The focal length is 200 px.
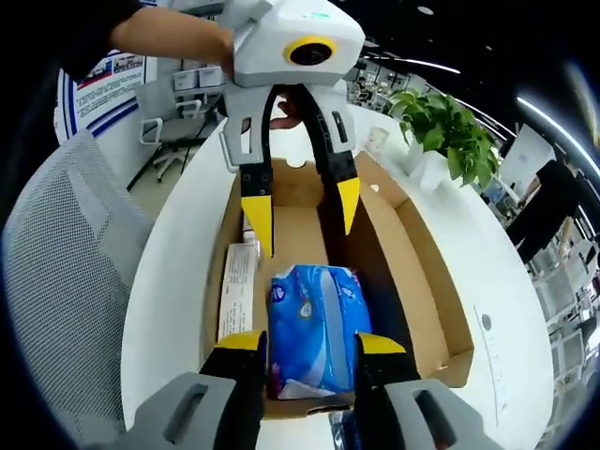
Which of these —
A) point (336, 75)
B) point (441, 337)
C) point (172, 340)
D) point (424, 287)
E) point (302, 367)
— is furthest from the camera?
point (424, 287)

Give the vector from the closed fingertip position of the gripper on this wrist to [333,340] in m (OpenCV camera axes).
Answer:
(0.009, 0.028, 0.023)

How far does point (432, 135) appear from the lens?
13.73 inches

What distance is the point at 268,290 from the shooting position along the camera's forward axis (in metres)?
0.23

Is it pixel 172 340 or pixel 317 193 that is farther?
pixel 317 193

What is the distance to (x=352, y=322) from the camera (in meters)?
0.17

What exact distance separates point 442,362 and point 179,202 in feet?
1.52

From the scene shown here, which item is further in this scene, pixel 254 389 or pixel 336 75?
pixel 336 75

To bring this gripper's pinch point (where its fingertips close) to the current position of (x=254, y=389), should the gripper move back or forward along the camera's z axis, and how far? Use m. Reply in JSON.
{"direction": "back", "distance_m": 0.067}

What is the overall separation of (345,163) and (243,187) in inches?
2.98

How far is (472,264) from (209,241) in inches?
21.44

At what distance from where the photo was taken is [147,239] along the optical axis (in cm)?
24.6

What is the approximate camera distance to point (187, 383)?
0.05 m

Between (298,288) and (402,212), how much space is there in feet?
0.89

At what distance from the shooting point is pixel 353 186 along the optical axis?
0.14 meters

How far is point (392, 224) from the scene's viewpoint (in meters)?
0.30

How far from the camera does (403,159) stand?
2.117 ft

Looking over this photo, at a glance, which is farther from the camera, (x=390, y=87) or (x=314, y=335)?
(x=390, y=87)

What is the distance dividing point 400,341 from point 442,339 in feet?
0.46

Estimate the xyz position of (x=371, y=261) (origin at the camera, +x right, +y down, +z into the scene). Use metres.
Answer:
(0.066, 0.021, 0.203)

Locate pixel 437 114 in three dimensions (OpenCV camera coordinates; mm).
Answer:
(335, -332, 359)

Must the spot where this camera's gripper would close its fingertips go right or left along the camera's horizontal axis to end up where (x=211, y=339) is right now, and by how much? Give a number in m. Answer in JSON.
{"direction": "left", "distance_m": 0.082}

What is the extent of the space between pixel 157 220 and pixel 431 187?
709 mm

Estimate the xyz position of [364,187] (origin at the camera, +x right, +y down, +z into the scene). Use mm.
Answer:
(83, -81, 286)

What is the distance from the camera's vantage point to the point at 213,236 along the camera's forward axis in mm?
262

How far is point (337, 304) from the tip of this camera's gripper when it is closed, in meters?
0.05

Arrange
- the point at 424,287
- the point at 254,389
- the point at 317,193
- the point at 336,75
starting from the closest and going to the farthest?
the point at 254,389 < the point at 336,75 < the point at 424,287 < the point at 317,193
